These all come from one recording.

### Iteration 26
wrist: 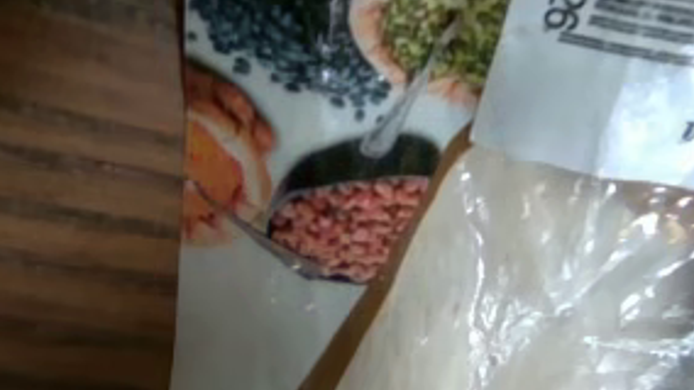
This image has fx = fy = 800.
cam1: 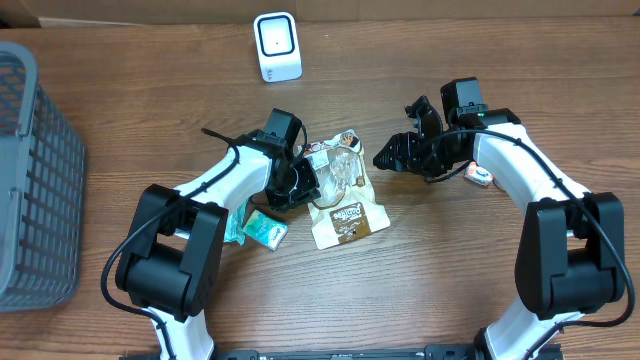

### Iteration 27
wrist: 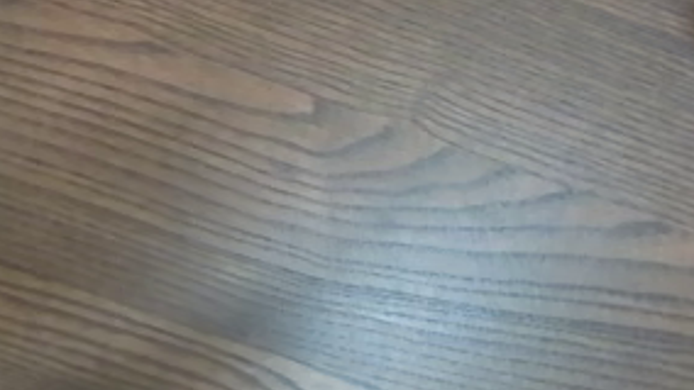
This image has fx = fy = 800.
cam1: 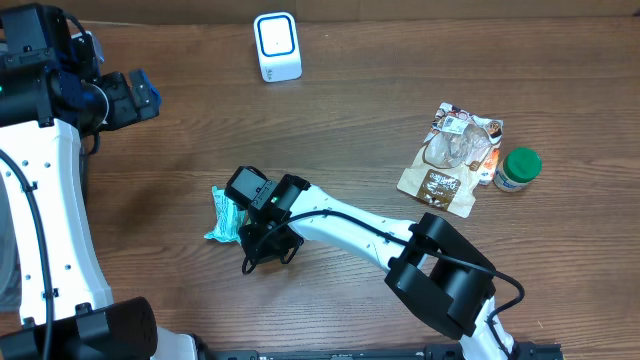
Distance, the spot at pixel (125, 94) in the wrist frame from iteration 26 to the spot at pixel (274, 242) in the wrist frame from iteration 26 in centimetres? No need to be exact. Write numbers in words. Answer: two centimetres
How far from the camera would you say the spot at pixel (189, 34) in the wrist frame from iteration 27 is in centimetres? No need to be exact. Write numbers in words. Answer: thirty-eight centimetres
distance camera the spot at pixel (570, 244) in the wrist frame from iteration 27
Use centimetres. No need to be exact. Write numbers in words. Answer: forty centimetres
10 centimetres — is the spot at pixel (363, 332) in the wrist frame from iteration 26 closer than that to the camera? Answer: yep
